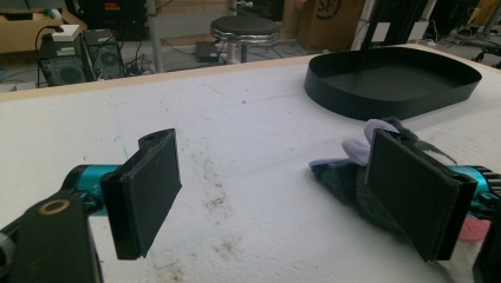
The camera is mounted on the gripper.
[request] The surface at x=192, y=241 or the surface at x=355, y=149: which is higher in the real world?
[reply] surface at x=355, y=149
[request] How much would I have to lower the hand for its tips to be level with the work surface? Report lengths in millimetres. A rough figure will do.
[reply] 83
